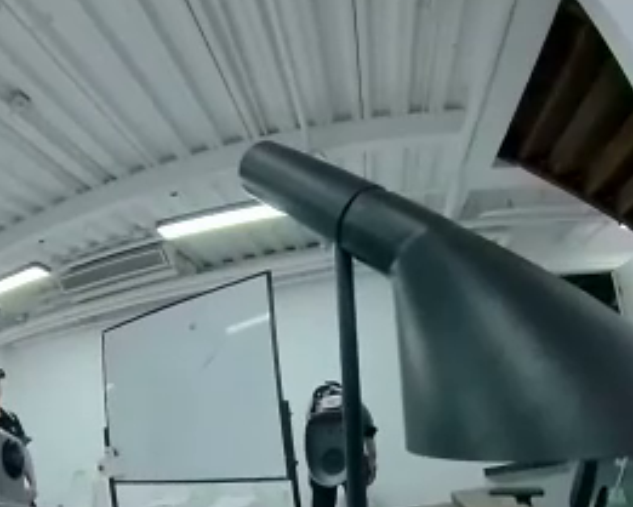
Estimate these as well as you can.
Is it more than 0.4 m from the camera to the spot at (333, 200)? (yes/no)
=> no
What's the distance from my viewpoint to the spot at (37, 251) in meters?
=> That's 3.40 m.
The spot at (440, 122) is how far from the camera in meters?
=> Looks like 2.52 m.
